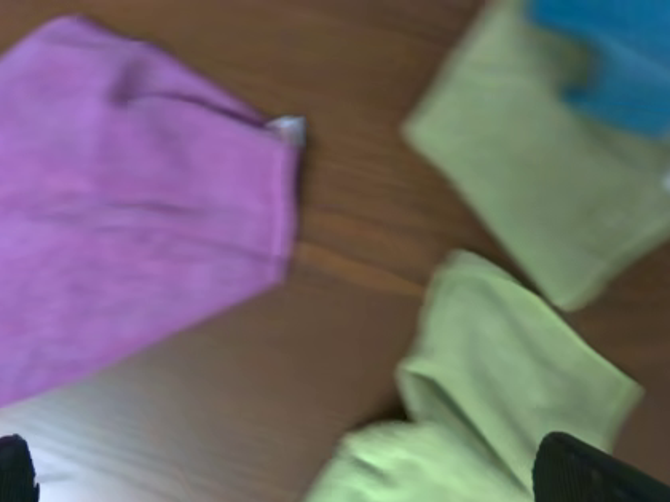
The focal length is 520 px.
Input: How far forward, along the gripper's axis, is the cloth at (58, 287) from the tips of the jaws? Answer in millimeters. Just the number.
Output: 247
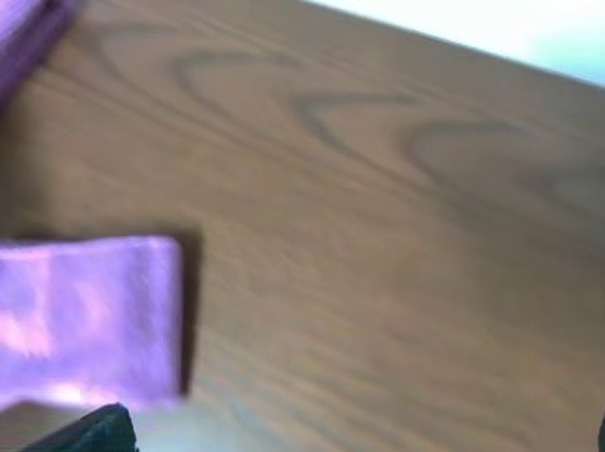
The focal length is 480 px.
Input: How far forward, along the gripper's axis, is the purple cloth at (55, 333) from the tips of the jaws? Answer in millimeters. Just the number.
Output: 184
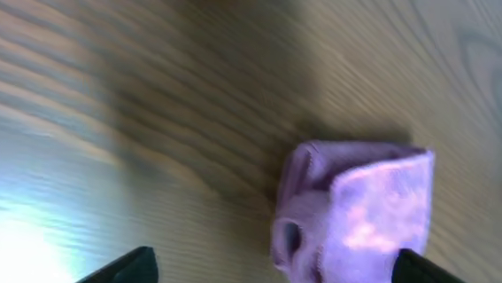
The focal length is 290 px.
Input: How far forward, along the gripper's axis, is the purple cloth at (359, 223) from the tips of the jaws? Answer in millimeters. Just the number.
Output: 93
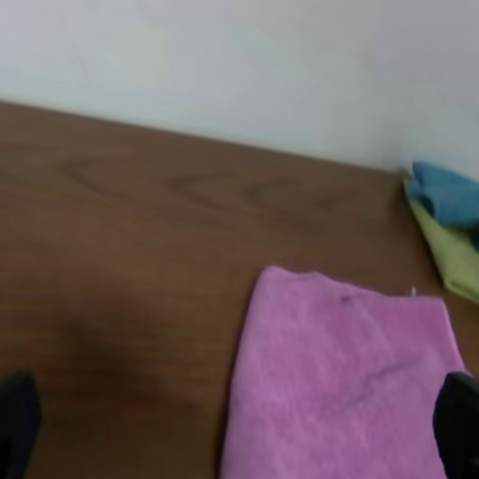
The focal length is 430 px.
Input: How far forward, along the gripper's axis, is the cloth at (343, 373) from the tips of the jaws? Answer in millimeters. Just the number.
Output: 218
